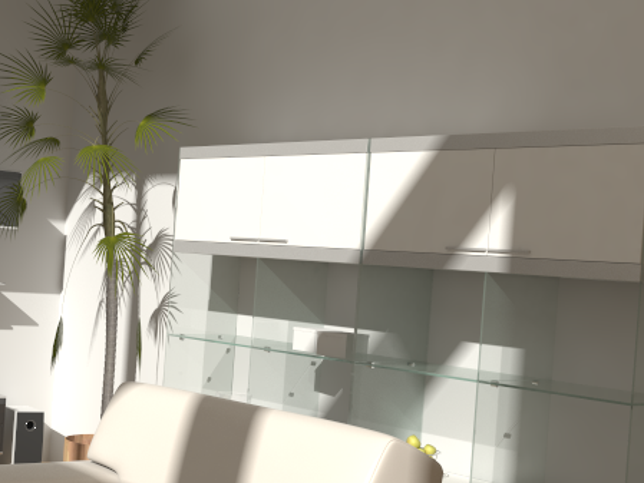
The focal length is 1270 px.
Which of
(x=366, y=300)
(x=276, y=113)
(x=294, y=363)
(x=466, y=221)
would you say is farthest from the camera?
(x=276, y=113)

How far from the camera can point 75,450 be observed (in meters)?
6.15

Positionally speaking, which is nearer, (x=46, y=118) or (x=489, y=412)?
(x=489, y=412)

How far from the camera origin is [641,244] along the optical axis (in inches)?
155

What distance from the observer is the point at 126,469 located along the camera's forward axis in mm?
3830

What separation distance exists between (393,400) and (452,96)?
1217 mm

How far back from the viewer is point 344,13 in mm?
5576

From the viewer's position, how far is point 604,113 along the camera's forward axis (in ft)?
15.0

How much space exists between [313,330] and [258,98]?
135cm

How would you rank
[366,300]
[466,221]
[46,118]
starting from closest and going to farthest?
[466,221], [366,300], [46,118]

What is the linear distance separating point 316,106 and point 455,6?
2.81 ft

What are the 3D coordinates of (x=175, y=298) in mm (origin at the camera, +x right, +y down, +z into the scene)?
(-665, 261, 5737)

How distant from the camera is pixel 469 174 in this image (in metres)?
4.47

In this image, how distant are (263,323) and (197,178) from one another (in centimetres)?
76

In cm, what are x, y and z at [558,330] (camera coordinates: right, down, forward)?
(84, 32, 464)

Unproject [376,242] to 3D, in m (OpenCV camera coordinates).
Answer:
(0.20, 0.01, 4.77)

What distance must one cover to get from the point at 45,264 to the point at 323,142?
2.65 metres

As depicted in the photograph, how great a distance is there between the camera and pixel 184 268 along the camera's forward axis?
18.9ft

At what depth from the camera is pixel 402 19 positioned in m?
5.32

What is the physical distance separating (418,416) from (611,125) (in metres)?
1.37

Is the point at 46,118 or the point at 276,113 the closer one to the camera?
the point at 276,113

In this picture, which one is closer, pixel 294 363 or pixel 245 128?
pixel 294 363

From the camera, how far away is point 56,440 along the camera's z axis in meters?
7.11
